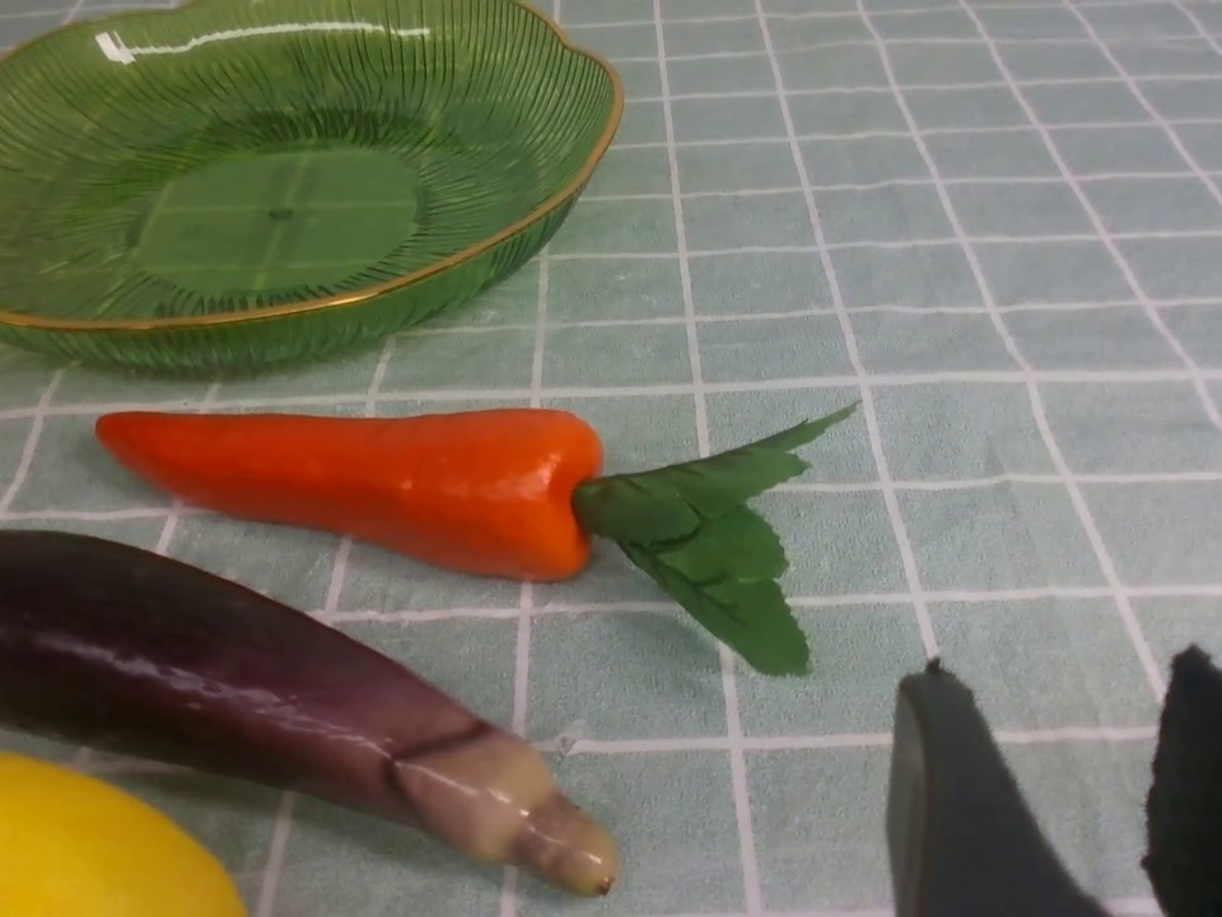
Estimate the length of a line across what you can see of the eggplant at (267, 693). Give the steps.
Real size ~ 3.6 cm
Opposite edges: (243, 778), (292, 607)
Apparent size = sqrt((292 - 243)**2 + (778 - 607)**2) = 178 px
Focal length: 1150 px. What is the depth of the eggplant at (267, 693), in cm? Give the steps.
Depth = focal length * real size / apparent size = 1150 * 3.6 / 178 = 23.3 cm
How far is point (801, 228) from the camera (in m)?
0.406
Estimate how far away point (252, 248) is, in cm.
41.1
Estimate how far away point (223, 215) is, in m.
0.428
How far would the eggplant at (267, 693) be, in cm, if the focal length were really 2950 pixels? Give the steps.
Depth = focal length * real size / apparent size = 2950 * 3.6 / 178 = 59.7 cm
